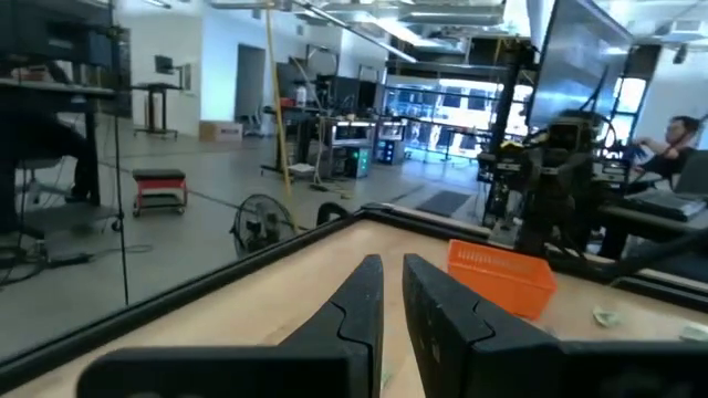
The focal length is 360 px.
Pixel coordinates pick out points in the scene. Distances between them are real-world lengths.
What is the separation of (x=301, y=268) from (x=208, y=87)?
5777 mm

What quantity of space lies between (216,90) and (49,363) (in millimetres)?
5952

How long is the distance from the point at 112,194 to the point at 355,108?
10.112ft

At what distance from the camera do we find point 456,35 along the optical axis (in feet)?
16.033

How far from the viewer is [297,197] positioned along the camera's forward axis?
4013 millimetres

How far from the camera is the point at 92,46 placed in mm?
2153

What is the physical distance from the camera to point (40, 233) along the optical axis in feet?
7.299

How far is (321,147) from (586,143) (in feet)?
14.244

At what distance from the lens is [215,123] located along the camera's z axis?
5659 millimetres

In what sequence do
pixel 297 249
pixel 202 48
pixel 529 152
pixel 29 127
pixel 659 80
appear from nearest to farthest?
1. pixel 529 152
2. pixel 297 249
3. pixel 29 127
4. pixel 659 80
5. pixel 202 48

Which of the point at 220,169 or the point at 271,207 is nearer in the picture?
the point at 271,207

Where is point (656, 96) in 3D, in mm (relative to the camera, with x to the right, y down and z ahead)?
(3508, -1232, 4147)

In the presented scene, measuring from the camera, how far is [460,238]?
0.759 m

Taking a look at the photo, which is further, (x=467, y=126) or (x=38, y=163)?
(x=467, y=126)

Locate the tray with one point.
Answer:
(499, 275)

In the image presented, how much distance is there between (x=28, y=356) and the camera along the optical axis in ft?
0.975

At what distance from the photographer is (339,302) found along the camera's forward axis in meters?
0.073

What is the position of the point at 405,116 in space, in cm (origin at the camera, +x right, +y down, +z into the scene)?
(68.1, -119.7, 502.5)
